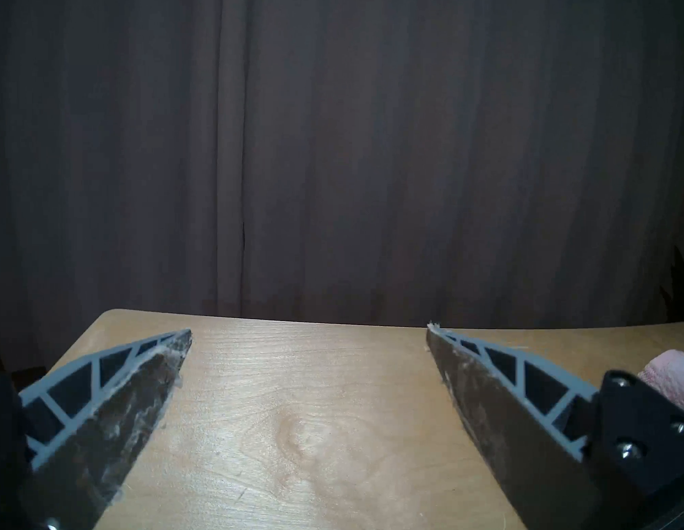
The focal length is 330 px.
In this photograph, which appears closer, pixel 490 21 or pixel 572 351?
pixel 572 351

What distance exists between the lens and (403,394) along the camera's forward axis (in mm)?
356

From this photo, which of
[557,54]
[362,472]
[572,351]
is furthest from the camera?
[557,54]

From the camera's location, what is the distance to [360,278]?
1047 mm

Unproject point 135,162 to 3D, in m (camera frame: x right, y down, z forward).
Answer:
(-0.568, -0.279, 0.824)

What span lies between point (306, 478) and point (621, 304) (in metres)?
1.419

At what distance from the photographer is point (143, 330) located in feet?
1.288

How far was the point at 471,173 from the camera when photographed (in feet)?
3.090

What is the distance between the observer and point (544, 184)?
3.171 feet

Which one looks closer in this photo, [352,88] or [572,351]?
[572,351]

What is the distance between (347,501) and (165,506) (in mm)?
134

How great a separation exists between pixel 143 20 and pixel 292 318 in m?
0.956

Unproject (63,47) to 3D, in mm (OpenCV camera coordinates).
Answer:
(-753, -585, 679)

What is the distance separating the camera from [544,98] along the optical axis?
0.872 meters

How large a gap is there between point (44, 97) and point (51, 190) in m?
0.270

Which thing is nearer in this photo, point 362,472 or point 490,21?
point 362,472

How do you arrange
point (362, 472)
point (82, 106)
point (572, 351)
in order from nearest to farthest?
point (362, 472) < point (572, 351) < point (82, 106)

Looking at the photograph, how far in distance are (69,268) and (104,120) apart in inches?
19.09

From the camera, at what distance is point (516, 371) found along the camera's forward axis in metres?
0.080

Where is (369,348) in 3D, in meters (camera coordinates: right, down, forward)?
(0.036, 0.106, 0.424)

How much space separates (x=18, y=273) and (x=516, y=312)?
5.592 ft

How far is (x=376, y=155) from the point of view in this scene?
0.908 meters

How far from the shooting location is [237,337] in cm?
40.7
